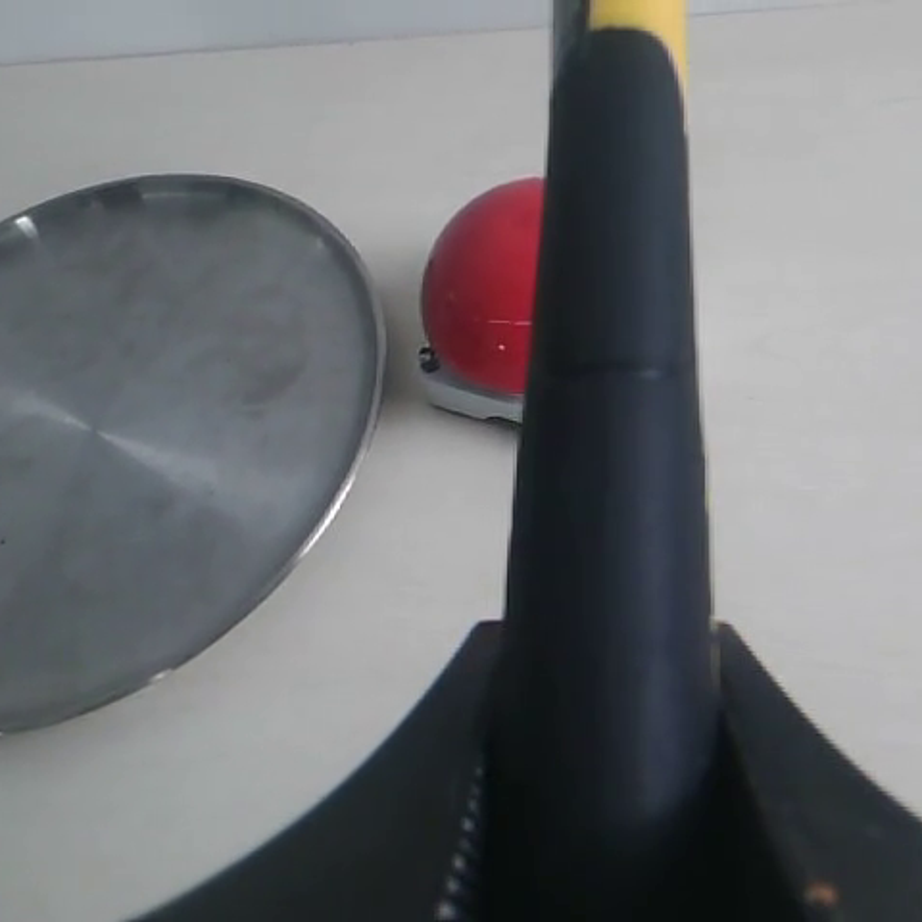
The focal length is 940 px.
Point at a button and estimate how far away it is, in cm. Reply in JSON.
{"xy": [477, 289], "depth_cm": 32.9}
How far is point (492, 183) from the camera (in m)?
0.446
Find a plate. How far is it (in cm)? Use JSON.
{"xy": [162, 383], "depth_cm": 41.1}
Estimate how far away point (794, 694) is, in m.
0.301
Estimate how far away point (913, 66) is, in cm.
44.0
